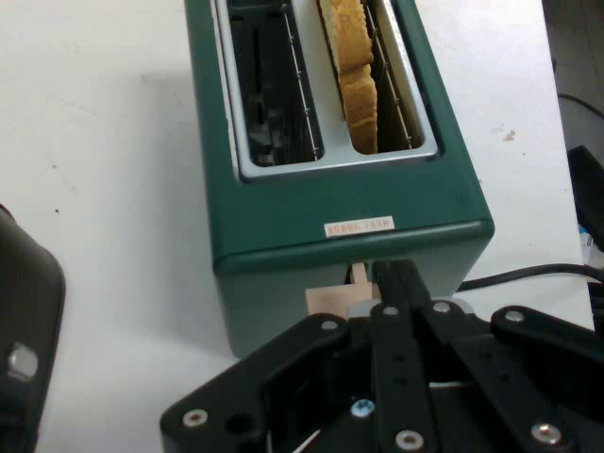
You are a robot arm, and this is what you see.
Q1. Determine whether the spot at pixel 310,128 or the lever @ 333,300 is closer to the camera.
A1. The lever @ 333,300

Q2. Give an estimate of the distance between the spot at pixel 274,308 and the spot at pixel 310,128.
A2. About 3.6 inches

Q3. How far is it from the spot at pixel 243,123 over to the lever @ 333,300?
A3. About 3.7 inches

